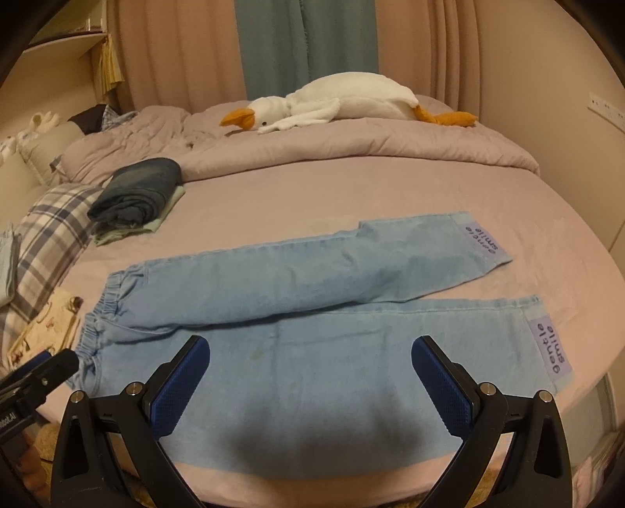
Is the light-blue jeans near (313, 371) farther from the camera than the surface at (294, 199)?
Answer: No.
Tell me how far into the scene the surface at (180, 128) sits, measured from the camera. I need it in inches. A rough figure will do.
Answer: 37 in.
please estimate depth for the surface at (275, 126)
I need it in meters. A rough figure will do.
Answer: 0.65 m.
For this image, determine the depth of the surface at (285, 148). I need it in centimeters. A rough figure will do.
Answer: 58 cm.
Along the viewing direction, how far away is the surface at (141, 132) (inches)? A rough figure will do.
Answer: 31 in.
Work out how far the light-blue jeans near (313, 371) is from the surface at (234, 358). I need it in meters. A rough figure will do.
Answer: 0.09 m.
